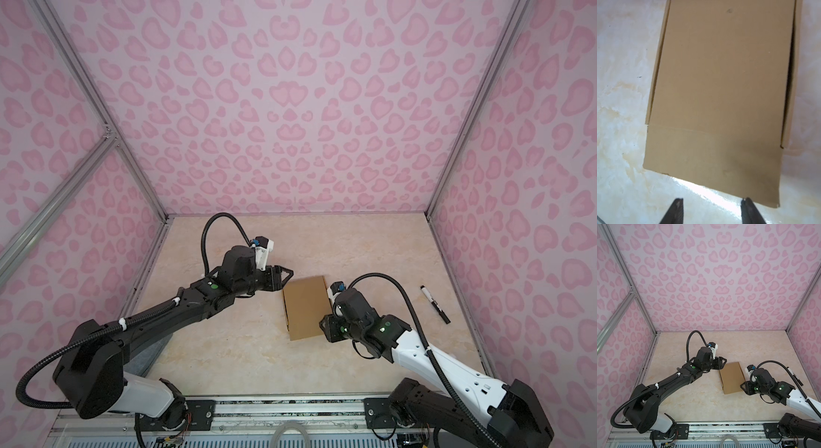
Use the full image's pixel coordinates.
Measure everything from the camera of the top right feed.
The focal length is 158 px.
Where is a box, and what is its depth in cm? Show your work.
Location: (721, 86)
Edge pixels: (653, 72), (795, 93)
Span in pixels = √((795 - 653)² + (93 - 72)²) = 144 px
Real span ≈ 15.5 cm
Depth = focal length · real span / span in pixels = 158 · 15.5 / 144 = 17.0 cm
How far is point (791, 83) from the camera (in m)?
0.137
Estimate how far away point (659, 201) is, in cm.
22.6
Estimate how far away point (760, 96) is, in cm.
14.3
